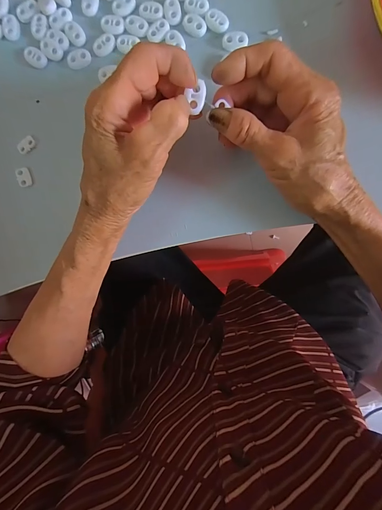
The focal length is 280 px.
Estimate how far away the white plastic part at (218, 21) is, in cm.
24.7
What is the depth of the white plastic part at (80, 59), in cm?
26.2
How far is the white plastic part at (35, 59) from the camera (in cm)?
26.4
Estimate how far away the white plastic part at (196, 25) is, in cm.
25.0
